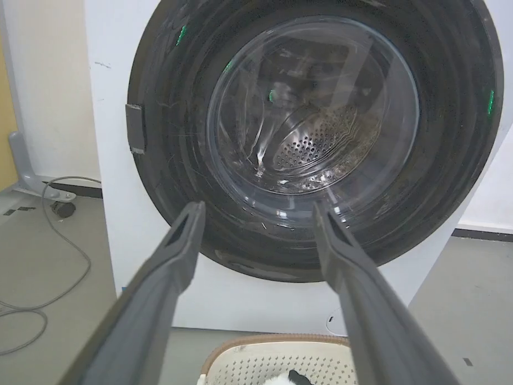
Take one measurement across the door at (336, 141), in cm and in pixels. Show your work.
True size ≈ 48.5 cm
Edge pixels: (129, 141), (493, 141)
Size in the image = 493 − 129 = 364 px
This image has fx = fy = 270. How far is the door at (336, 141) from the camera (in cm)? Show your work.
Depth = focal length × true size / size in the image = 270 × 48.5 / 364 = 36.0 cm
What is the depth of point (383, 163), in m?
0.452
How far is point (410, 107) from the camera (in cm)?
39.7
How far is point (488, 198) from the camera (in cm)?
108.1
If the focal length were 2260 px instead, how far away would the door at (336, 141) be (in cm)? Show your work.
Depth = focal length × true size / size in the image = 2260 × 48.5 / 364 = 301.1 cm
